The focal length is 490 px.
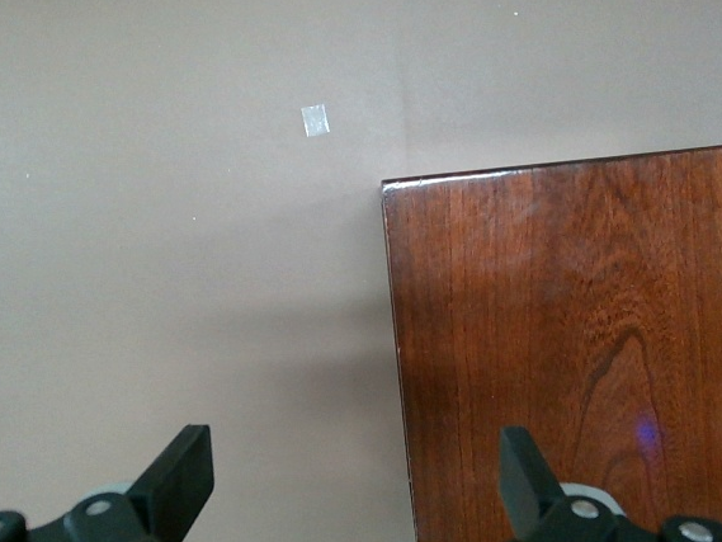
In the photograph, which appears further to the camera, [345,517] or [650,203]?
[345,517]

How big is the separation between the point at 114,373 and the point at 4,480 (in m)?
0.194

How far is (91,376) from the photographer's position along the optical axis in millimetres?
555

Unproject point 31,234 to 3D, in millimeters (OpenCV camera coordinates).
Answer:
(-358, -40, 532)

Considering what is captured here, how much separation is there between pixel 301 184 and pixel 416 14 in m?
0.206

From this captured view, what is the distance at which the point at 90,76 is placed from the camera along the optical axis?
0.506 metres

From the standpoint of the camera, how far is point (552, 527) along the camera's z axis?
3.91 inches

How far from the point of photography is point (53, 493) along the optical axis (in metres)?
0.578

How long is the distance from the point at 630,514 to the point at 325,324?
1.062 ft

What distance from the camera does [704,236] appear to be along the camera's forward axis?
31.3cm

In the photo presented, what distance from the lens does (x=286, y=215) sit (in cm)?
52.4

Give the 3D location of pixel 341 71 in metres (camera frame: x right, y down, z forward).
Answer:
(-0.019, -0.203, 0.501)

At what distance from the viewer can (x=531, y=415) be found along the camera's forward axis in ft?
1.084

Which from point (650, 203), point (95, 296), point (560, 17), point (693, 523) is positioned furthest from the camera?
point (95, 296)

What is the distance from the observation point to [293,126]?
0.510 meters

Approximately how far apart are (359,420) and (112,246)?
0.332m

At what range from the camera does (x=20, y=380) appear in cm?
55.8

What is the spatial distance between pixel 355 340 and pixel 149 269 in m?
0.238

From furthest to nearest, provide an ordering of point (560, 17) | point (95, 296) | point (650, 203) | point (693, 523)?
point (95, 296), point (560, 17), point (650, 203), point (693, 523)

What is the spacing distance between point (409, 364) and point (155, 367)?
1.145 ft

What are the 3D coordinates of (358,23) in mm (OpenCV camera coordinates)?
(-2, -248, 493)

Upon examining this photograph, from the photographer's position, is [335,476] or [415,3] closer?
[415,3]

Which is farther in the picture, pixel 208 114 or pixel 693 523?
pixel 208 114
